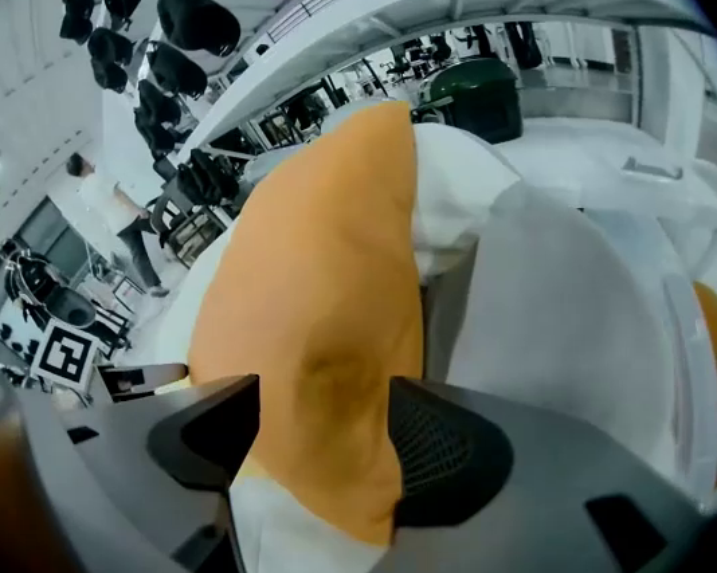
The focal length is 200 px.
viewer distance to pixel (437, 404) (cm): 6
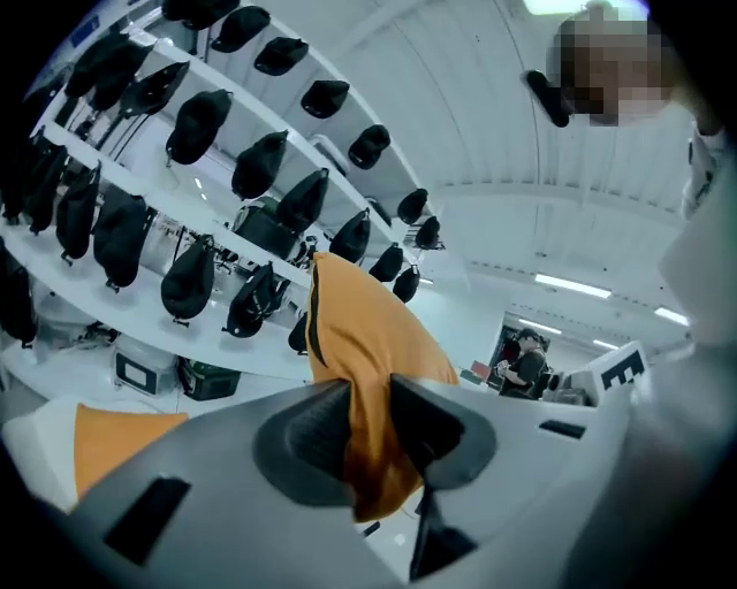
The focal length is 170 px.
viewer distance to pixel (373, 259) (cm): 146
